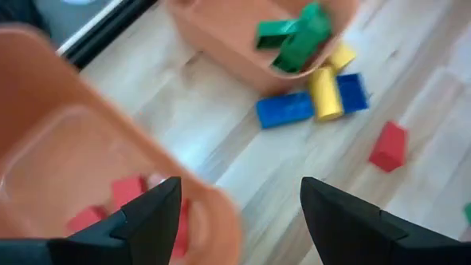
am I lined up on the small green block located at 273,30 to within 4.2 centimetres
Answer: no
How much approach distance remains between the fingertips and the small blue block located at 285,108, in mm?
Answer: 210 millimetres
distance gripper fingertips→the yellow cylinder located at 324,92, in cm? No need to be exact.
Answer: 25 centimetres
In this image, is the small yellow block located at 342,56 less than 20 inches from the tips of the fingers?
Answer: yes
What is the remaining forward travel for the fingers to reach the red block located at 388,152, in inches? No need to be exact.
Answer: 7 inches
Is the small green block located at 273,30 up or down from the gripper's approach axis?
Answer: up
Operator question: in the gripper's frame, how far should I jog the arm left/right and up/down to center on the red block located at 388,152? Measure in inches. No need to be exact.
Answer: right 7 inches, down 2 inches
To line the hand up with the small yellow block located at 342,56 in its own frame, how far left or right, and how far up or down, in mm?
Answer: right 142 millimetres, up 51 millimetres
